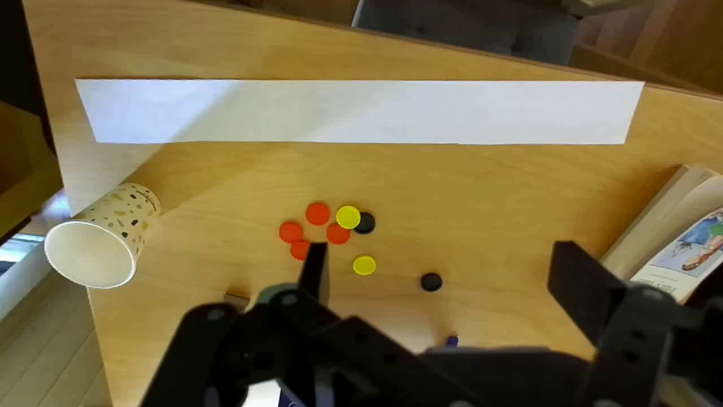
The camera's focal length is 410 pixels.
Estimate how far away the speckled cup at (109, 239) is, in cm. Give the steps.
Real span: about 8.6 cm
Opposite edges: (88, 206), (132, 275)
Span in pixels = sqrt((132 - 88)^2 + (275 - 206)^2) = 82 px
Depth = focal length * real span / span in pixels = 410 * 8.6 / 82 = 43.0 cm
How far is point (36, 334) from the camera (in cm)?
111.9
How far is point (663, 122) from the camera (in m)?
0.491
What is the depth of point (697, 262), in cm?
53.7
